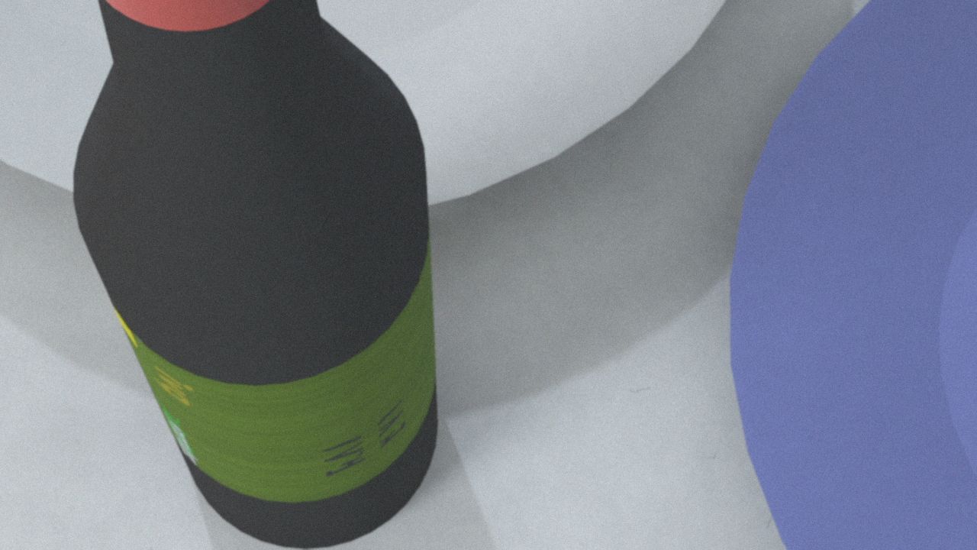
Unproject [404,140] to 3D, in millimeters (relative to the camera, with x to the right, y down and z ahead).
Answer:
(-14, -22, 326)

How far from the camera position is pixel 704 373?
46.7 cm

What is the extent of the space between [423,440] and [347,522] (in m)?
0.025

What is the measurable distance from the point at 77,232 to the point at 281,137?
0.658 ft

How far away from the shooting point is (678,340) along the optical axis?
0.470m

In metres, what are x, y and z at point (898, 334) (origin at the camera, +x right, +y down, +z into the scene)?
(0.097, 0.014, 0.463)

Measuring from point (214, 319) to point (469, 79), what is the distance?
0.179 m

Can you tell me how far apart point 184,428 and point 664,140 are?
0.523 ft

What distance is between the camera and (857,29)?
1.582 feet

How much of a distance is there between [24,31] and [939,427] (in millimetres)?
242

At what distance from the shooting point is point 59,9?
19.47 inches

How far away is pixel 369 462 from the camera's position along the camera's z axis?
404 mm

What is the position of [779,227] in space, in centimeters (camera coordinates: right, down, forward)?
(6.9, -1.1, 46.4)

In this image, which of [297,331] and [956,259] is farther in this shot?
[956,259]

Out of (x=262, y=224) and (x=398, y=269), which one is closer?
(x=262, y=224)

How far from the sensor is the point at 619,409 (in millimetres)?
463

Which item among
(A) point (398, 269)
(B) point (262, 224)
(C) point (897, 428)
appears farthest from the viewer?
(C) point (897, 428)

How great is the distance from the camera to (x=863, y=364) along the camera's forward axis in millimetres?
457

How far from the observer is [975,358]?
0.465 m

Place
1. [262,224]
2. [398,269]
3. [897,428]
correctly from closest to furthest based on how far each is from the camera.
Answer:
[262,224] → [398,269] → [897,428]

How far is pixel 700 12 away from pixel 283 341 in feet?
0.619

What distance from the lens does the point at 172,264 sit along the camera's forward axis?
31.1 cm
